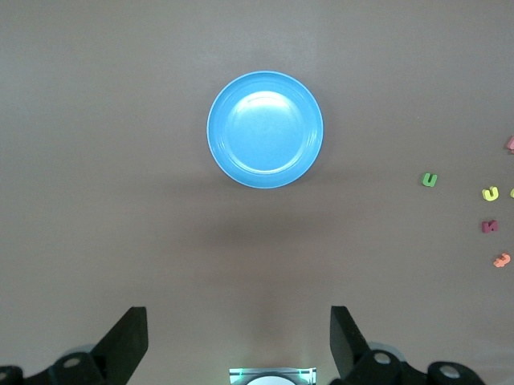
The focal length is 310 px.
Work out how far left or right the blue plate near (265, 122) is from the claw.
20 millimeters to the right or so.
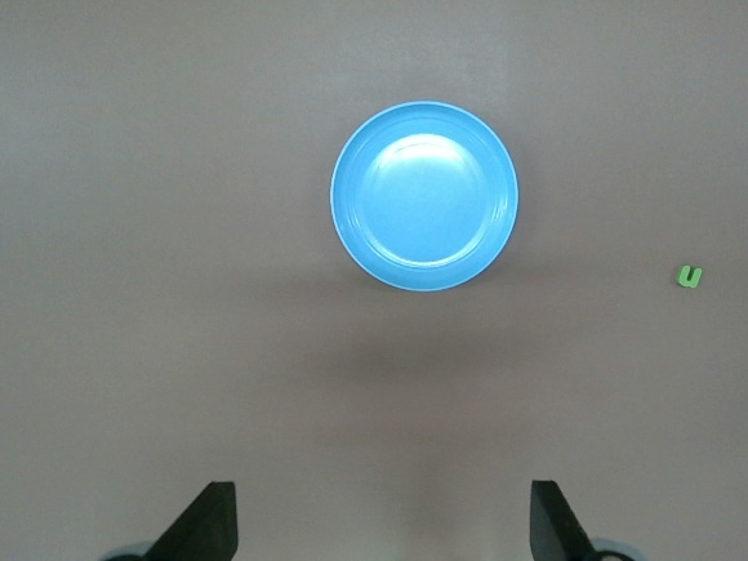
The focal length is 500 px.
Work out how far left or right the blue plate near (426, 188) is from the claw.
20 millimeters to the right or so.
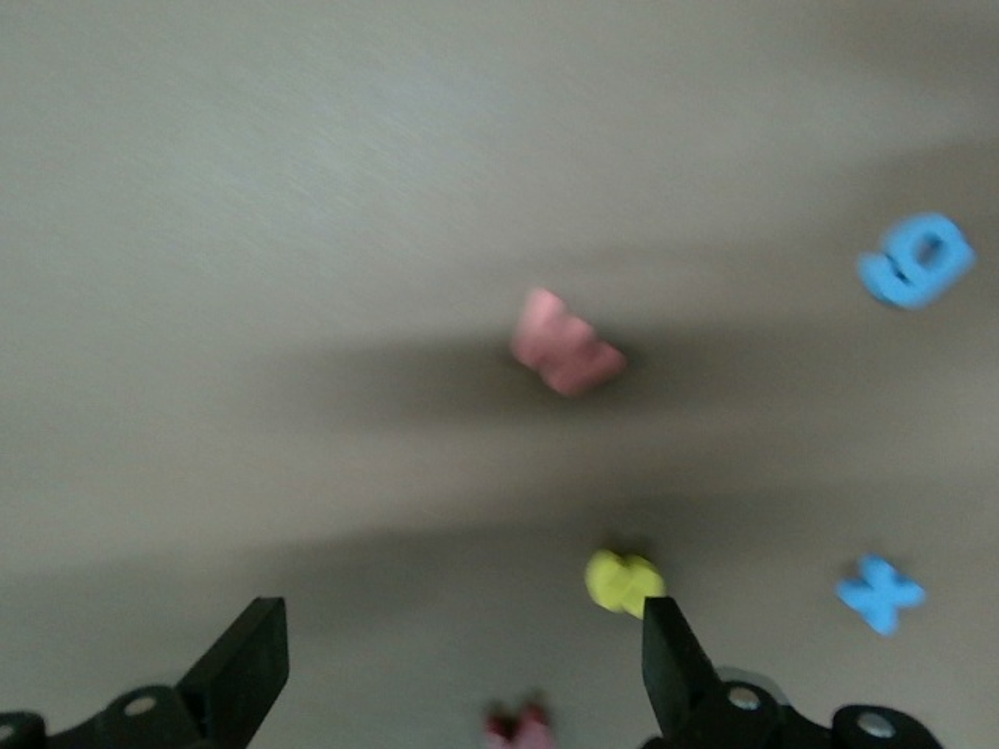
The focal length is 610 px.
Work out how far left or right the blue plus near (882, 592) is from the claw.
154 millimeters to the right or so.
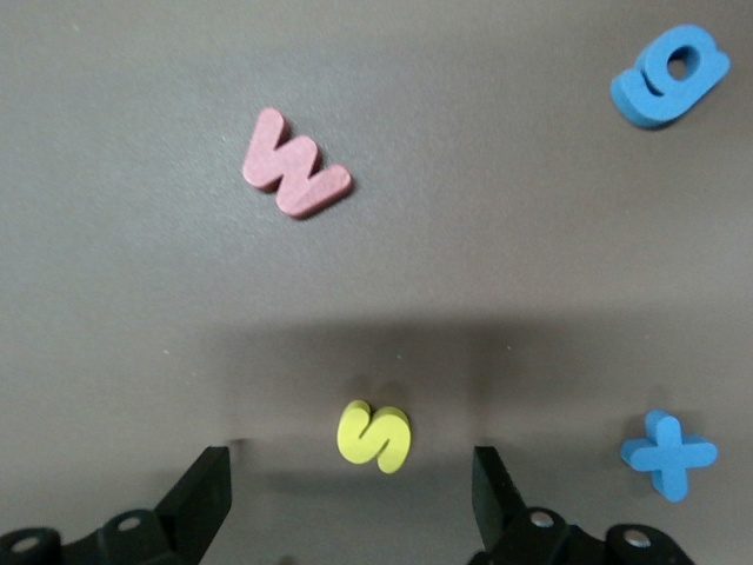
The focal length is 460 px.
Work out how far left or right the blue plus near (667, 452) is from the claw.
107 millimeters to the right or so.
